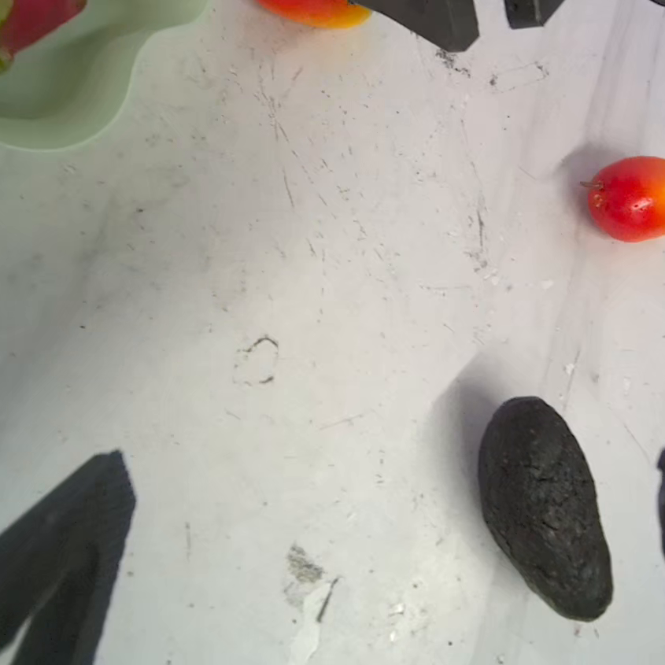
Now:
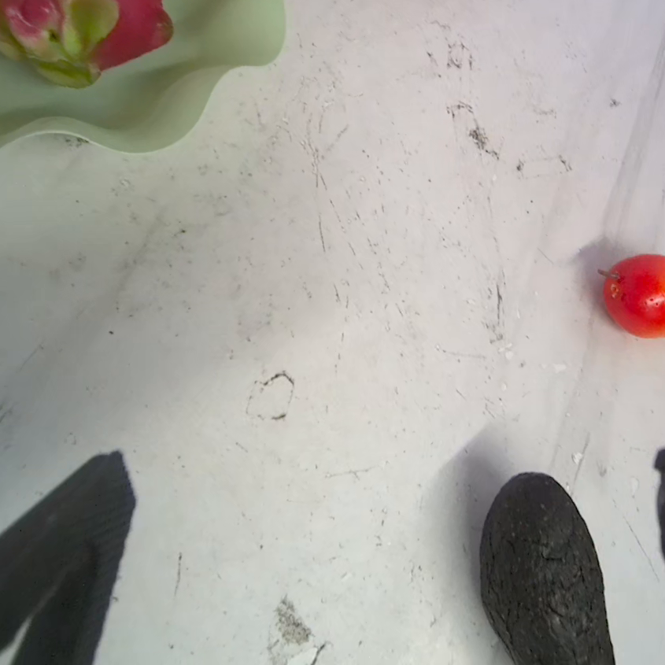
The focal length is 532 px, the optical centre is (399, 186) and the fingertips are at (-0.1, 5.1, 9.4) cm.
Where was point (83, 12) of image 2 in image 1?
out of view
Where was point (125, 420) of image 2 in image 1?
[112, 410]
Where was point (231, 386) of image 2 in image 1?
[214, 358]
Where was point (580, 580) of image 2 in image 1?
[572, 494]
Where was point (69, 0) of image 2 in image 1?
out of view
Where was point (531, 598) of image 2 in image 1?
[526, 517]
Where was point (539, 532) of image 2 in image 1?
[530, 456]
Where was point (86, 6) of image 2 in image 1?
out of view
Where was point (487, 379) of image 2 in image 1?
[474, 308]
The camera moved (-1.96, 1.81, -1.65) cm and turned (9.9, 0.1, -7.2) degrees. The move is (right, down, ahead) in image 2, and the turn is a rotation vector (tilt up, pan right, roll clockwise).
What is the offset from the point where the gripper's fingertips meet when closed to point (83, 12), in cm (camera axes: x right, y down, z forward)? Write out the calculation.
In image 1: out of view, so can't triangulate
Depth by eye ~ 22.4 cm
Right of the camera ~ -13.3 cm
Down from the camera ~ -6.8 cm
Offset = (right, down, depth) - fingertips = (-13.3, -6.8, 22.4) - (-0.1, 5.1, 9.4) = (-13.2, -11.9, 13.0) cm
Between the fingers? no
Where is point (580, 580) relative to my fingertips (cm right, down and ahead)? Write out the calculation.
In image 1: (572, 494)
Lens distortion: small
With the camera's turn undone = (572, 494) rotated by (-9.9, -0.1, 7.2) degrees = (542, 655)
Disparity in y = 655 - 580 = 75 px
Pixels from centre = 655 - 186 = 469 px
Depth = (focal length * move down - pixels from centre * move ahead) / disparity = (532 * 1.81 - 469 * (-1.65)) / 75 = (962.92 - (-773.85)) / 75 = 1736.77 / 75 = 23.2 cm
Right of the camera ~ 7.9 cm
Down from the camera ~ 16.1 cm
Offset = (right, down, depth) - fingertips = (7.9, 16.1, 23.2) - (-0.1, 5.1, 9.4) = (8.0, 11.0, 13.8) cm
Between the fingers? no
